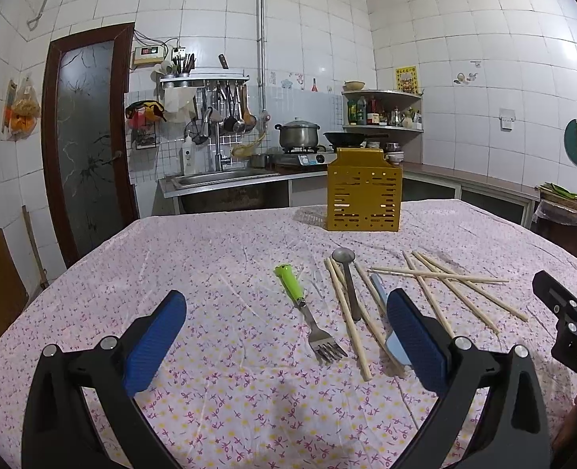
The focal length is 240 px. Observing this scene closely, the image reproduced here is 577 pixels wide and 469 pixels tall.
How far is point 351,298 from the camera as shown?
270 mm

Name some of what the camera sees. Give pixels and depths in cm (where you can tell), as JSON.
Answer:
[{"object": "sink", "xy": [222, 178]}, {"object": "metal spoon", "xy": [347, 278], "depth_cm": 30.8}, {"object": "light blue utensil", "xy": [398, 350]}, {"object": "yellow slotted utensil holder", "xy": [363, 190], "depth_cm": 45.4}, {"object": "door", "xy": [82, 141], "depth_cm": 102.2}, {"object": "green-handled fork", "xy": [305, 312], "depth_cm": 25.8}]

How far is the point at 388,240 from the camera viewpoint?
426 mm

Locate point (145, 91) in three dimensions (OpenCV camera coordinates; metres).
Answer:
(-0.883, -0.871, 1.130)

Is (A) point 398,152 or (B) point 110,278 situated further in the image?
(A) point 398,152

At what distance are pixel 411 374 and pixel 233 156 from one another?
1568 millimetres

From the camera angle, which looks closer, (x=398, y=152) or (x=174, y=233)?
(x=174, y=233)

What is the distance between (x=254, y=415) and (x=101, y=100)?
1698mm

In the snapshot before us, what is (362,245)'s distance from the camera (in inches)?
16.27

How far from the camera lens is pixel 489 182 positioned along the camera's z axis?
1.142m

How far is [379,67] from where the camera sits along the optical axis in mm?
1965

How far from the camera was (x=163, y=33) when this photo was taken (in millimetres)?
1020

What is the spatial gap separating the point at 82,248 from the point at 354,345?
1.753 m

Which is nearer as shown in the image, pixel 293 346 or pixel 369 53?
pixel 293 346

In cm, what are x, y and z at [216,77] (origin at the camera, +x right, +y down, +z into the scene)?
(-44.7, -97.1, 124.8)

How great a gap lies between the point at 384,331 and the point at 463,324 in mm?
96

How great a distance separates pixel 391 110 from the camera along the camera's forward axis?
1882mm

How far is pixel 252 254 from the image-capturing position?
15.58 inches
